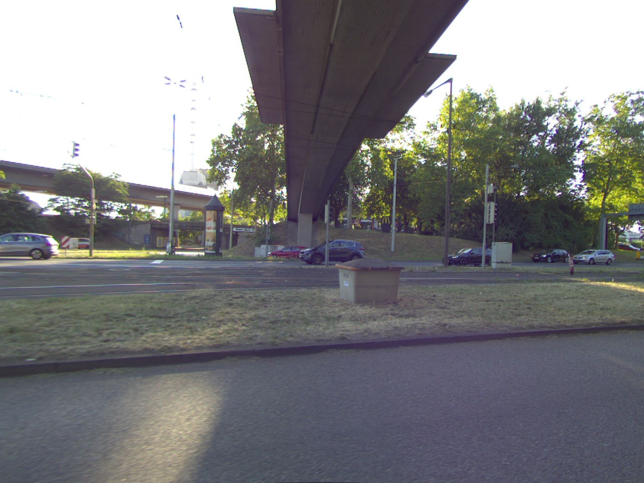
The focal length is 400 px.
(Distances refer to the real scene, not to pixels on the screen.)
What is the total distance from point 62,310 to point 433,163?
155ft

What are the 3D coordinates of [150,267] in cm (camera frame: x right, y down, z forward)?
(-607, 88, 1404)

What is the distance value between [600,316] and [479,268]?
39.1 feet

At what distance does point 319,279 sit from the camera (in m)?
11.9

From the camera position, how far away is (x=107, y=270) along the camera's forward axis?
1225 centimetres

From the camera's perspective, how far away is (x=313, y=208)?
4809 centimetres

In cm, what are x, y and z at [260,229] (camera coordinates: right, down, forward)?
(-800, -151, 5143)

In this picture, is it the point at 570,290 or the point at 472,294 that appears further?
the point at 570,290

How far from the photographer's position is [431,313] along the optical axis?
699cm

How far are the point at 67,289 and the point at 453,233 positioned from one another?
51.0 metres

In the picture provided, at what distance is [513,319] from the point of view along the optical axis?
6.61 meters

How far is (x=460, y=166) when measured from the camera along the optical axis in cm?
4564

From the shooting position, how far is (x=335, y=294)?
29.4 ft

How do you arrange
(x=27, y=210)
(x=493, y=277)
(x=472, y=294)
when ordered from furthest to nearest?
(x=27, y=210)
(x=493, y=277)
(x=472, y=294)

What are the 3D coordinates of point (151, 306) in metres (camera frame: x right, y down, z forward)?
(-2.87, 1.05, 6.67)

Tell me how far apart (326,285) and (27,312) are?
20.8ft

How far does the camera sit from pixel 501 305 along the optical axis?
314 inches

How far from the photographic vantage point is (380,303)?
7973 mm

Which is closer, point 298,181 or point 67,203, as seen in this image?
point 298,181

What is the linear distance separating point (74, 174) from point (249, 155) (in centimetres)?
5067

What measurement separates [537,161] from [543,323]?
52367 millimetres

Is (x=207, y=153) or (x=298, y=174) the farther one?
(x=207, y=153)

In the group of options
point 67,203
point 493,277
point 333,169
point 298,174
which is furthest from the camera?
point 67,203
